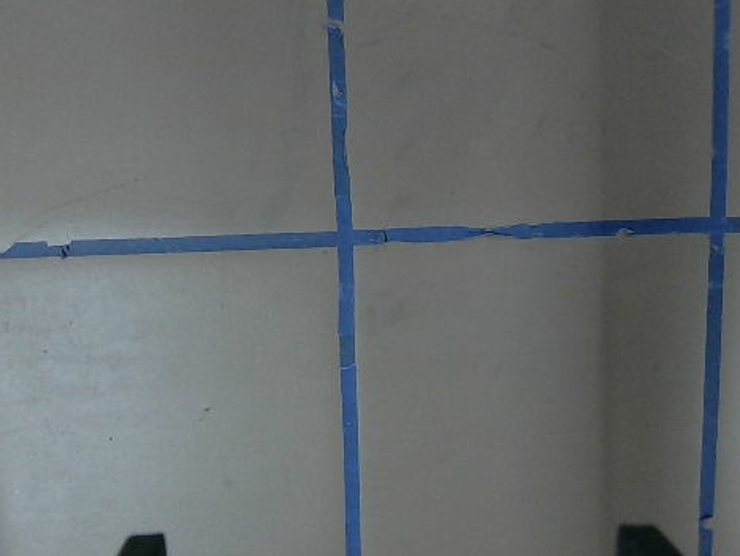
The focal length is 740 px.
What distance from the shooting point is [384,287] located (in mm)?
478

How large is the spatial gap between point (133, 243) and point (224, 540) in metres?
0.210

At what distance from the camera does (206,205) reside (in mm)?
466

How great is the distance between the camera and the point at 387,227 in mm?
474

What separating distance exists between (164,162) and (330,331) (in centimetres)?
15.2

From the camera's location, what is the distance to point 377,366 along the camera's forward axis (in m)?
0.485

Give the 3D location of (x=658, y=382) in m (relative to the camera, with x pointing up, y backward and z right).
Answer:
(-0.069, -0.495, 0.189)

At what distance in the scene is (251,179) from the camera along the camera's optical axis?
0.466 metres

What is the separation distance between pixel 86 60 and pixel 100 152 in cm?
5.7

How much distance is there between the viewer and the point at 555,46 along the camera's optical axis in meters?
0.464

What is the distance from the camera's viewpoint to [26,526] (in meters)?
0.488

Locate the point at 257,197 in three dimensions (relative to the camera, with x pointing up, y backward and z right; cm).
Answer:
(5.2, -46.7, -7.2)

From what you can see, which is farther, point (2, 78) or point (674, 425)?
point (674, 425)

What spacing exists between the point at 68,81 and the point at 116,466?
25.2 cm

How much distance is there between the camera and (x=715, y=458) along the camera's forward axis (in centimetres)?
50.3

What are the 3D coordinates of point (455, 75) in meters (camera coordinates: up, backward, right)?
(0.127, -0.463, 0.053)

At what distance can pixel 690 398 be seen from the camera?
0.497 meters

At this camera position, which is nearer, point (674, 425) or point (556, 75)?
point (556, 75)

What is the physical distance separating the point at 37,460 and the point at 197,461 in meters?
0.107

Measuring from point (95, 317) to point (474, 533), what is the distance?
29.1 centimetres

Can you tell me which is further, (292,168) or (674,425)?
(674,425)
